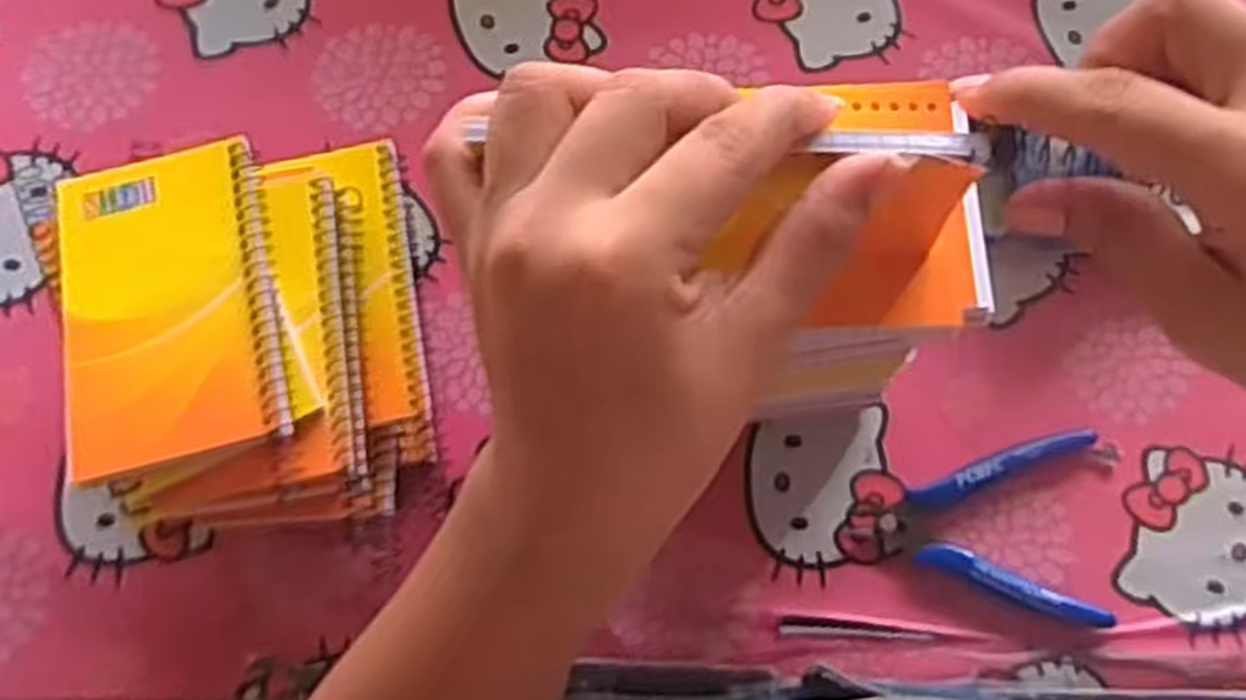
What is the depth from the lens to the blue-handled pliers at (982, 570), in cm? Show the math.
Opposite edges: (901, 492), (1114, 625)
Physical size across the line of sight ≈ 11.7 cm
Size in the image = sqrt((1114 - 901)^2 + (625 - 492)^2) = 251 px
Focal length ≈ 1080 px
Distance = focal length * physical size / size in the image = 1080 * 11.7 / 251 = 50.3 cm
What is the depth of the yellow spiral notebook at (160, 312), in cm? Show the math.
Opposite edges: (131, 163), (177, 463)
Physical size across the line of sight ≈ 12.5 cm
Size in the image = sqrt((177 - 131)^2 + (463 - 163)^2) = 304 px
Distance = focal length * physical size / size in the image = 1080 * 12.5 / 304 = 44.4 cm
